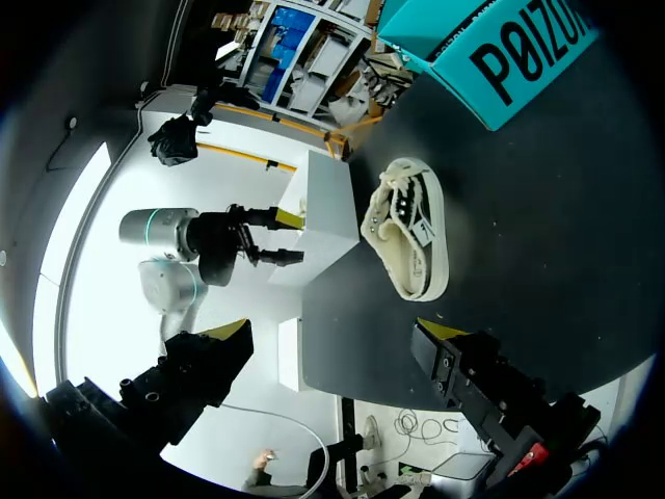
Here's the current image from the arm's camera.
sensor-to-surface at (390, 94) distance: 141.7 cm
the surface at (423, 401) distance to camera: 26.3 cm
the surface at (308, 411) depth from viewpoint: 138.0 cm
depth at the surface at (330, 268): 64.2 cm
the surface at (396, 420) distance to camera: 110.3 cm
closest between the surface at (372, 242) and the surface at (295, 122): the surface at (372, 242)
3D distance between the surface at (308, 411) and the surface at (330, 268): 145.6 cm
